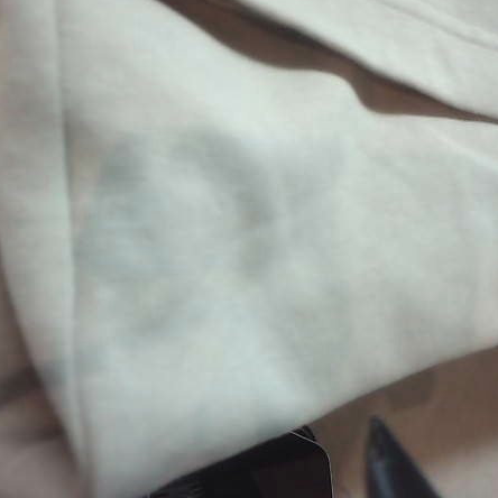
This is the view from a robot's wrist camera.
Q1. Point the gripper at the cloth at [233, 231]: going by the camera picture, up or down? Answer in a sentence.
A1. Move the hand up.

Q2. Robot self-check: advance 1 centimetre in gripper direction; still short of the cloth at [233, 231]? (Y/N)
A2. Y

